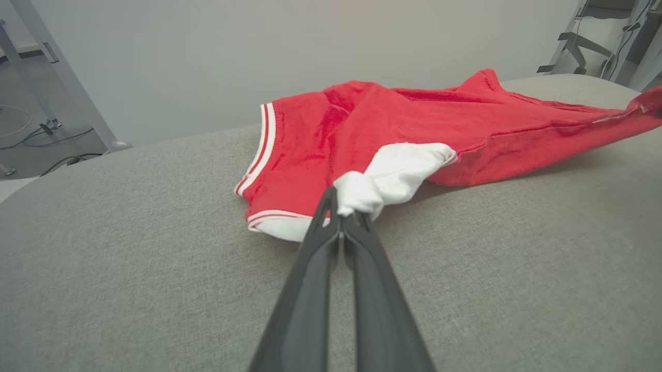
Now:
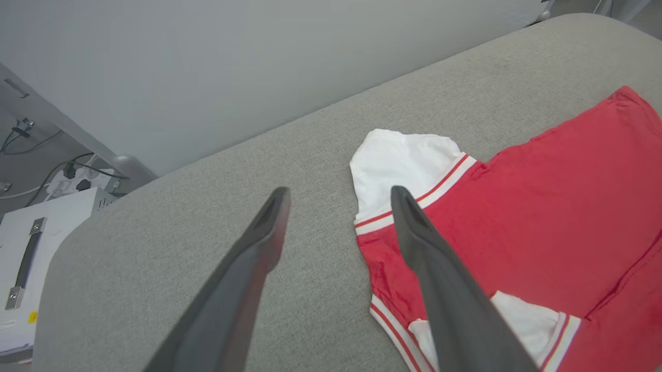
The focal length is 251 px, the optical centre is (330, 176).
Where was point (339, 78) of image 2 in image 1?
hidden
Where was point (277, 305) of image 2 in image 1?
[202, 247]
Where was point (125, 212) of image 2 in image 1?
[94, 161]
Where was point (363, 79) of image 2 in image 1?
hidden
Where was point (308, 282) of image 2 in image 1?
[244, 231]
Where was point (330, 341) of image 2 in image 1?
[248, 292]
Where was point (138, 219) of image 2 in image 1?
[102, 166]
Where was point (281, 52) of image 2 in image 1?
[288, 70]
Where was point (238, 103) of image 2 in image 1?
[242, 111]
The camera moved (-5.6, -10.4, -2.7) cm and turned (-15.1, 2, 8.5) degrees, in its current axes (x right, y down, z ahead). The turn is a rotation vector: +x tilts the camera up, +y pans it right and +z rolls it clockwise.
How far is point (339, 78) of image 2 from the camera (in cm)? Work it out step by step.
Same point in image 1: hidden, so can't triangulate
Estimated depth ≈ 60.0 cm
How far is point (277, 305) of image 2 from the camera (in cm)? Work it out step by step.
Same point in image 1: (202, 247)
Lens distortion: small
Without the rotation = (202, 247) rotated by (15.1, -2, -8.5) degrees = (204, 198)
Parallax in y = 198 − 305 = -107 px
Pixels from centre = 198 − 176 = 22 px
Depth = (focal length × move down − pixels from centre × move ahead) / parallax = (251 × (-10.4) − 22 × (-2.7)) / (-107) = (-2610.4 − (-59.4)) / (-107) = -2551 / (-107) = 23.8 cm
